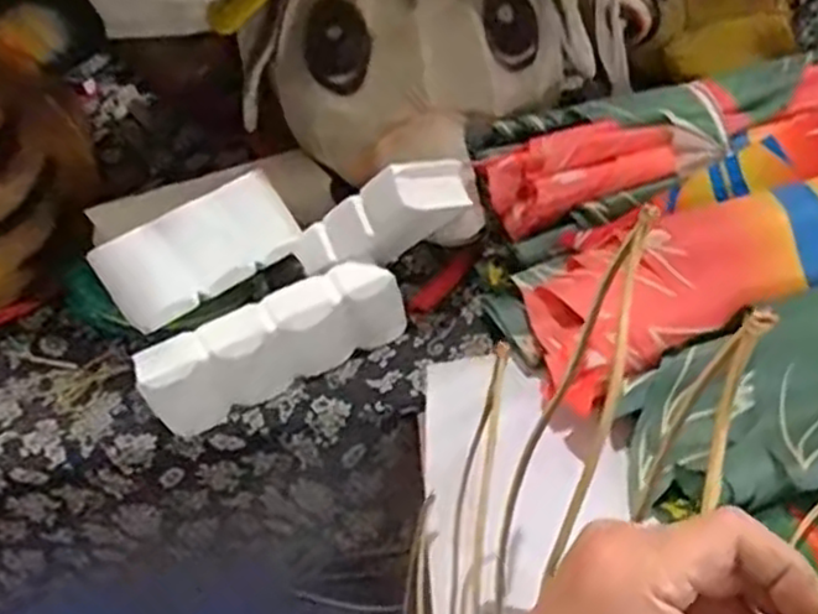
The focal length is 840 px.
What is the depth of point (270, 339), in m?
0.868
